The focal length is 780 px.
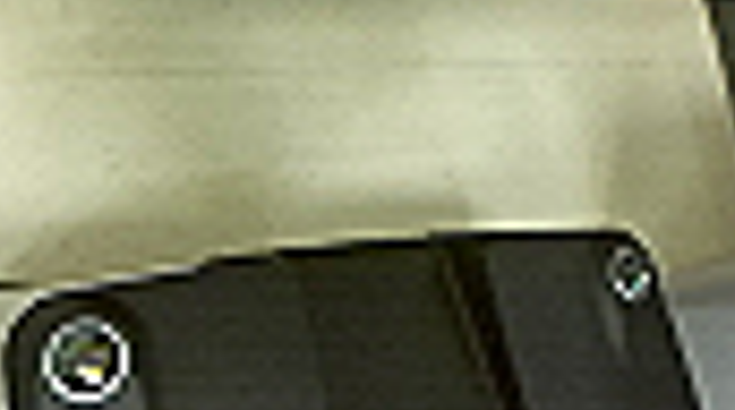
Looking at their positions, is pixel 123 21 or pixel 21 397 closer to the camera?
pixel 21 397

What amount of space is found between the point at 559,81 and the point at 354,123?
40.6 centimetres

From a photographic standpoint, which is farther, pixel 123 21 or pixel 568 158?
pixel 568 158

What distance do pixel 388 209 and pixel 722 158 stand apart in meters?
0.749

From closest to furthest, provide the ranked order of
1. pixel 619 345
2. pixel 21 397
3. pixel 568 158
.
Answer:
pixel 21 397 < pixel 619 345 < pixel 568 158

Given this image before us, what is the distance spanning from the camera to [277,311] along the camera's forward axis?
597 millimetres

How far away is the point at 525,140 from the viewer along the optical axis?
3.875ft

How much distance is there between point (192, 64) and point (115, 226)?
0.220 m

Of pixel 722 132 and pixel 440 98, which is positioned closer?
pixel 440 98

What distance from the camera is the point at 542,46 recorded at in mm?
1247

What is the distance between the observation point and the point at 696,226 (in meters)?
1.350

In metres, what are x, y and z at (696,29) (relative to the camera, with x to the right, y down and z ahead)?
(0.616, -0.328, 1.472)

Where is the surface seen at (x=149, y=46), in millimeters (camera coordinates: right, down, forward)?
(-253, -183, 901)

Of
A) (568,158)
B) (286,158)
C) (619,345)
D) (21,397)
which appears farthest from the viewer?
(568,158)

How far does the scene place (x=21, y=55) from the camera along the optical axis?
2.719 feet

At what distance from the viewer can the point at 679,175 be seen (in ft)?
4.455

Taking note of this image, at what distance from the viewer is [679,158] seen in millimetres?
1369

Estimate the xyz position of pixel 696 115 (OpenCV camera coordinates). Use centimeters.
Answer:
(59.6, -16.2, 141.9)

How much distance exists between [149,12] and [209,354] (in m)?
0.501

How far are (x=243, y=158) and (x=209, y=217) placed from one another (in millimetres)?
88

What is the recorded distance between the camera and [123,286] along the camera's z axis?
552mm

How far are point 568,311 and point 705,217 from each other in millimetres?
745

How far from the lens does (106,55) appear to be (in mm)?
874
